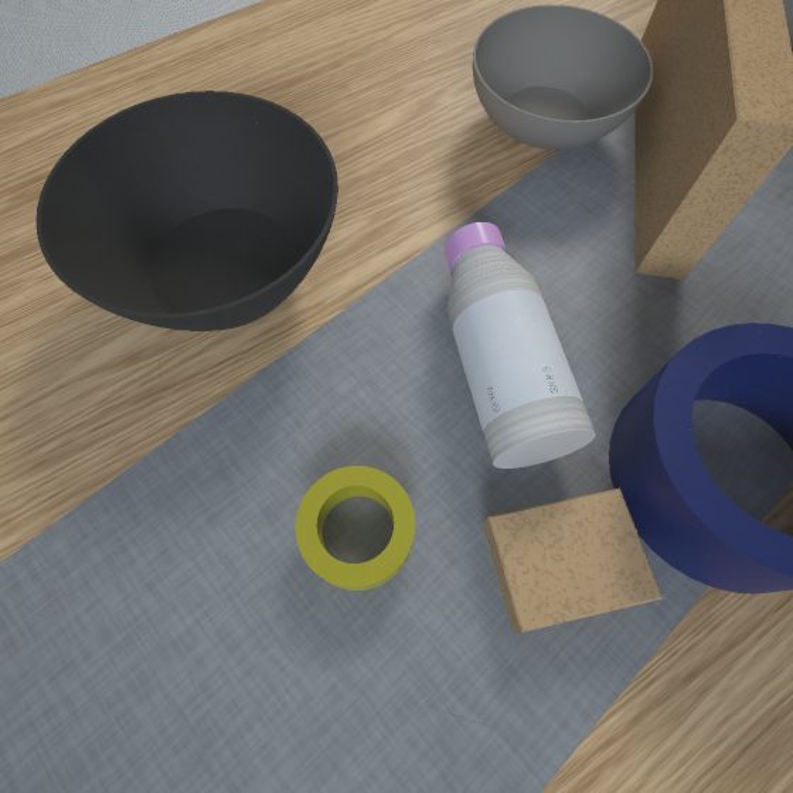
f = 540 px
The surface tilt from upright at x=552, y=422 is 89 degrees.
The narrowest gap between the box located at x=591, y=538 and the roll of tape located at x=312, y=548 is 31 mm.
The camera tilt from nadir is 24 degrees.
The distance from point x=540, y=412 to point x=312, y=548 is 107 mm.
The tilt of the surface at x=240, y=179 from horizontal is 59 degrees.
